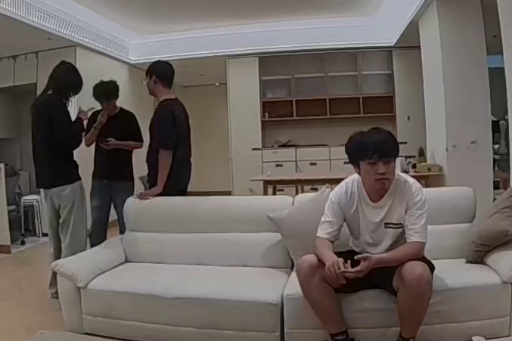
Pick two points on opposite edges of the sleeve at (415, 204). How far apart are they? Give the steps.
Actual size: about 26.4 cm
Opposite edges: (415, 182), (415, 241)
Apparent size = 241 - 182 = 59 px
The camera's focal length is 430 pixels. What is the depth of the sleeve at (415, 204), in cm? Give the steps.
Depth = focal length * actual size / apparent size = 430 * 26.4 / 59 = 192.4 cm
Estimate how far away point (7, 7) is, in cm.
334.9
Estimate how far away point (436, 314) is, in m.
1.93
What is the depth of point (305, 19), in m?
5.58
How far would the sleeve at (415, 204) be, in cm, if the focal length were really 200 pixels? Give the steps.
Depth = focal length * actual size / apparent size = 200 * 26.4 / 59 = 89.5 cm
